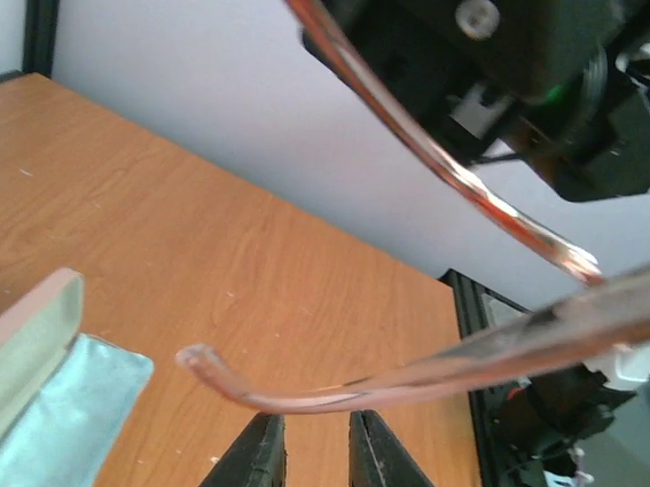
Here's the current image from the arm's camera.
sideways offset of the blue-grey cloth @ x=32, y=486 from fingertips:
left 17.9 centimeters
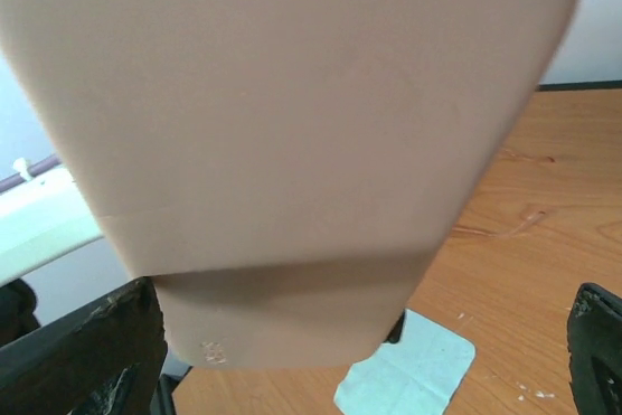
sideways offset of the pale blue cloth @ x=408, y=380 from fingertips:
right 4.9 centimeters
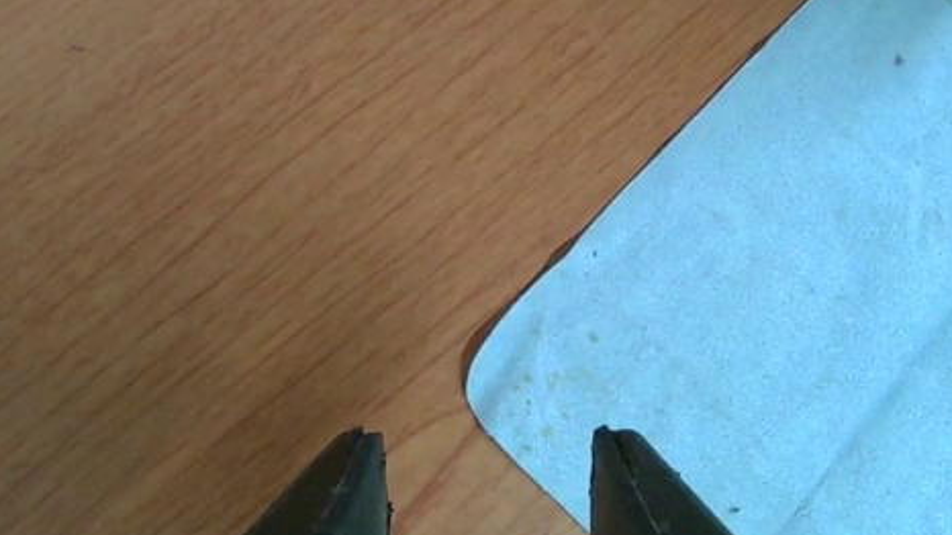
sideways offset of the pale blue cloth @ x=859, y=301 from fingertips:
right 6.9 centimeters
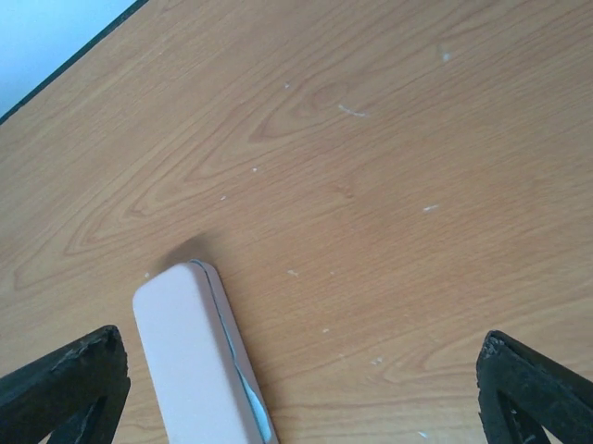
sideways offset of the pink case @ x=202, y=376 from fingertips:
left 6.7 centimeters
